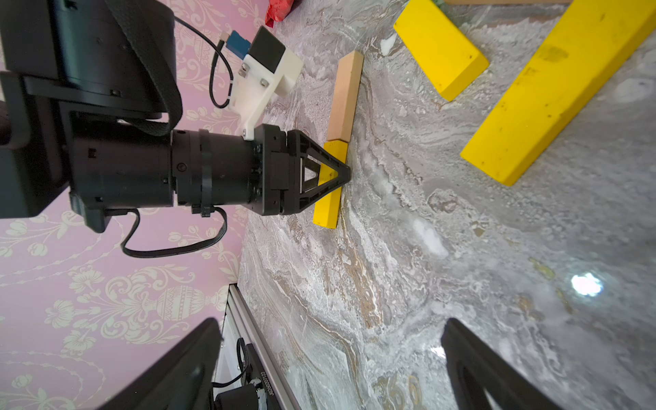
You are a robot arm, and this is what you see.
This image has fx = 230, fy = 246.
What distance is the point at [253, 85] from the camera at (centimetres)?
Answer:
Approximately 20.3 cm
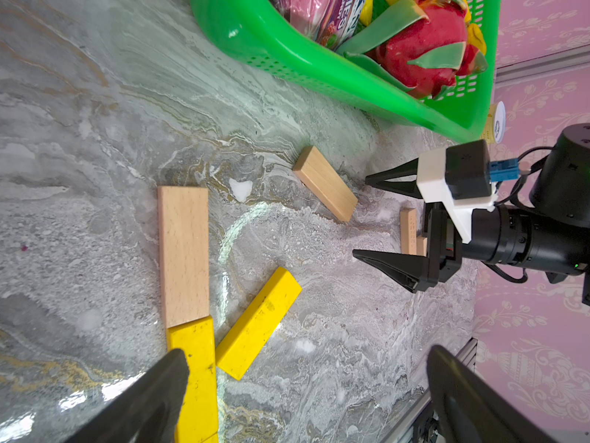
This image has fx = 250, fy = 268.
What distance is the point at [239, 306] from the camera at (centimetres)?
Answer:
Approximately 22.3 cm
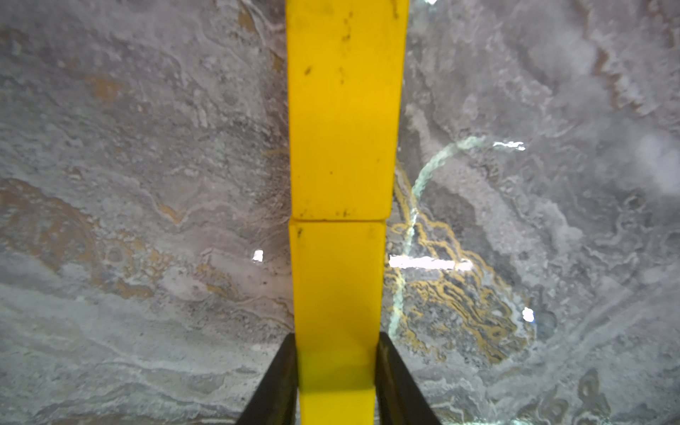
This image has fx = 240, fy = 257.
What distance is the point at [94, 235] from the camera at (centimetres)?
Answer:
Approximately 8.5 cm
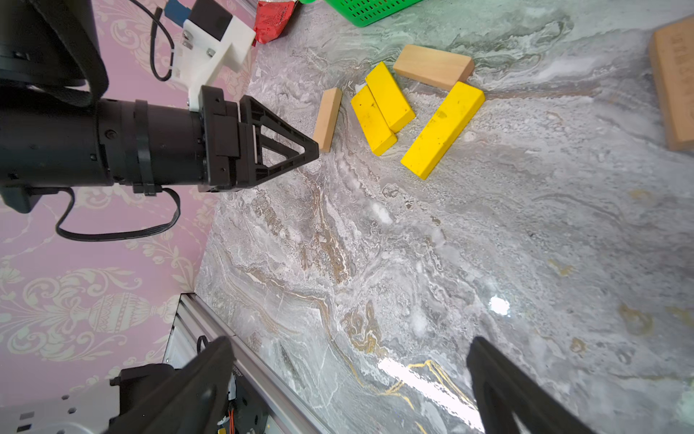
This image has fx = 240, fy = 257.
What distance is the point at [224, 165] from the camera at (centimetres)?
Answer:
Approximately 17.4 cm
